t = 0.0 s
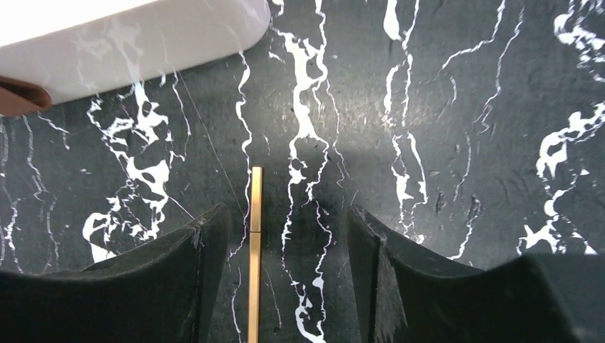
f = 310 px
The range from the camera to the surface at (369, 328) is 10 cm.
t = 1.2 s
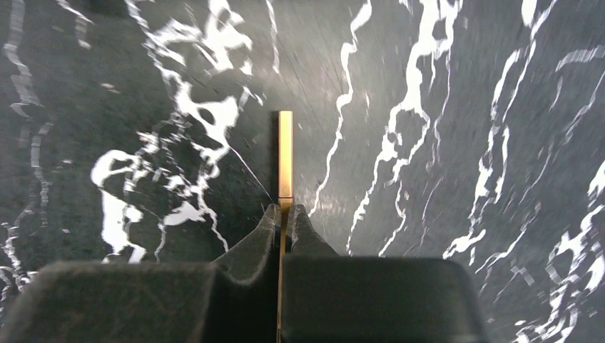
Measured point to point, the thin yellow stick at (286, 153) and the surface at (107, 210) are 9 cm apart.
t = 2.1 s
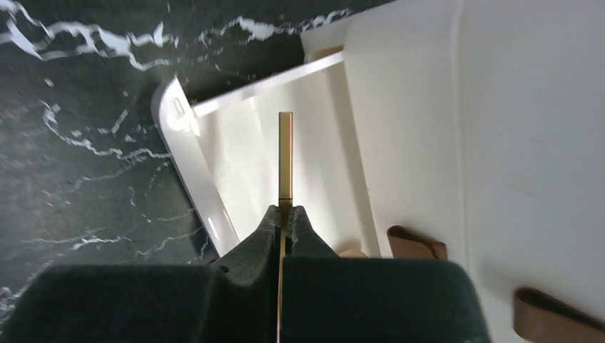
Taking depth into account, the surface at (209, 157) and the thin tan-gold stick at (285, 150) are 11 cm apart.
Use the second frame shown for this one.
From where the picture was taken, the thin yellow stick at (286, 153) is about 15 cm away.
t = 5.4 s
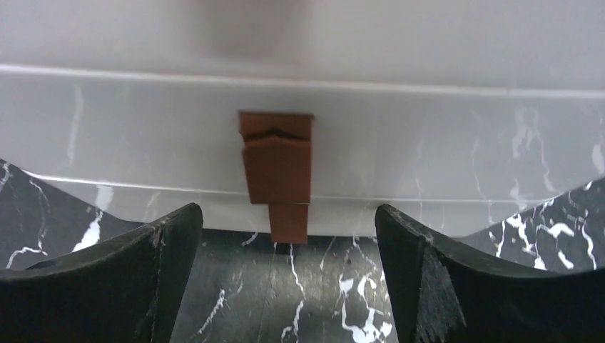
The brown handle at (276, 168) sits 10 cm from the camera.
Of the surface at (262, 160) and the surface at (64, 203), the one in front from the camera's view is the surface at (262, 160).
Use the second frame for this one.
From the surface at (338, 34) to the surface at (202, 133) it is 8 cm.
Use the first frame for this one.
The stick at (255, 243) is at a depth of 20 cm.
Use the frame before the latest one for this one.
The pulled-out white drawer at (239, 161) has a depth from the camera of 25 cm.
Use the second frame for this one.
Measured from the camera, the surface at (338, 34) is 15 cm away.
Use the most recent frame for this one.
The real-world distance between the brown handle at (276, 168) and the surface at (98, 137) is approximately 6 cm.
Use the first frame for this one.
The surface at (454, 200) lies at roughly 19 cm from the camera.
